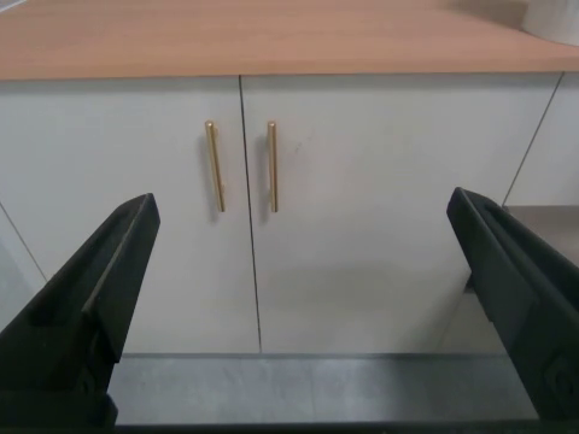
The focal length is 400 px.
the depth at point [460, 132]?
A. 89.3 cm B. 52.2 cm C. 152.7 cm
B
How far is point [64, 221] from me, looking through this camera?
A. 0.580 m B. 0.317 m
A
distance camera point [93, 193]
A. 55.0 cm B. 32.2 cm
A
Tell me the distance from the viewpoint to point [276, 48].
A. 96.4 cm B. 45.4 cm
B
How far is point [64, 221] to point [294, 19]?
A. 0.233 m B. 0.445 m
B
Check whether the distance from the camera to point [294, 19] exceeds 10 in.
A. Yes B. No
A
